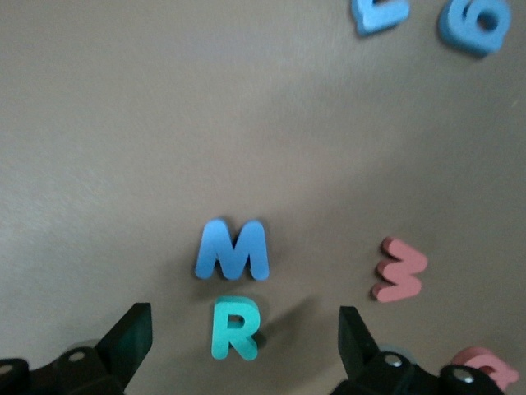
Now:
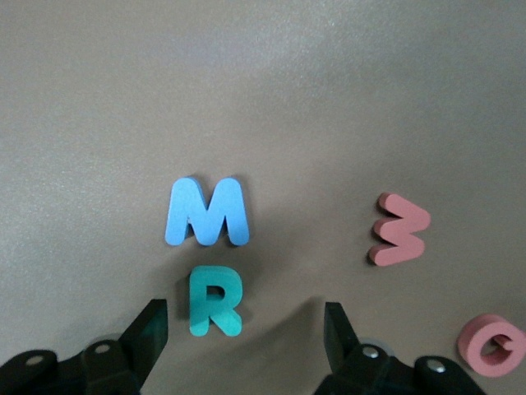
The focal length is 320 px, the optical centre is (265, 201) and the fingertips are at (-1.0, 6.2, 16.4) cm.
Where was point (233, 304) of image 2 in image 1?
[251, 331]
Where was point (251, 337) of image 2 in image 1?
[265, 362]
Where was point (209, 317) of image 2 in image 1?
[229, 342]
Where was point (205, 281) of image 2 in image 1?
[227, 310]
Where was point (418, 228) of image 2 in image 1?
[416, 270]
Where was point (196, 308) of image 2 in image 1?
[217, 334]
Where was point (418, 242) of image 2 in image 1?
[416, 282]
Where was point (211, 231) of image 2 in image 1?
[236, 267]
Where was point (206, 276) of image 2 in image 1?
[228, 305]
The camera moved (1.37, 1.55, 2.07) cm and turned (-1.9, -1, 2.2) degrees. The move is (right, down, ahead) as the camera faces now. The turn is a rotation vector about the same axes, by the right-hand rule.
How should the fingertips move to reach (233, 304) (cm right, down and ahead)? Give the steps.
In image 1: (251, 331)
Lens distortion: small
With the camera's turn undone = (251, 331) rotated by (1.9, 1, -2.2) degrees = (261, 319)
Shift in x = 261 - 233 = 28 px
Pixels from centre = 261 - 265 = -4 px
Depth = (focal length · move right - pixels from centre · move ahead) / shift = (320 · 1.37 - (-4) · 2.07) / 28 = (438.4 - (-8.28)) / 28 = 446.68 / 28 = 16.0 cm
Right of the camera = (x - centre x) · depth / focal length = (233 - 265) · 16.0 / 320 = -1.6 cm
Down from the camera = (y - centre y) · depth / focal length = (304 - 201) · 16.0 / 320 = 5.2 cm
From the fingertips = (right, down, depth) - fingertips = (-1.6, 5.2, 16.0) - (-1.0, 6.2, 16.4) = (-0.6, -1.0, -0.4) cm
If I closed now, would that point be between the fingertips? maybe
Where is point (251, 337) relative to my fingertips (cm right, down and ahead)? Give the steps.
In image 1: (265, 362)
Lens distortion: small
With the camera's turn undone = (265, 362) rotated by (1.9, 1, -2.2) degrees = (276, 349)
Shift in x = 276 - 251 = 25 px
Pixels from centre = 276 - 265 = 11 px
Depth = (focal length · move right - pixels from centre · move ahead) / shift = (320 · 1.37 - 11 · 2.07) / 25 = (438.4 - 22.77) / 25 = 415.63 / 25 = 16.6 cm
Right of the camera = (x - centre x) · depth / focal length = (251 - 265) · 16.6 / 320 = -0.7 cm
Down from the camera = (y - centre y) · depth / focal length = (337 - 201) · 16.6 / 320 = 7.1 cm
From the fingertips = (right, down, depth) - fingertips = (-0.7, 7.1, 16.6) - (-1.0, 6.2, 16.4) = (0.3, 0.9, 0.2) cm
If I closed now, would that point be between the fingertips? yes
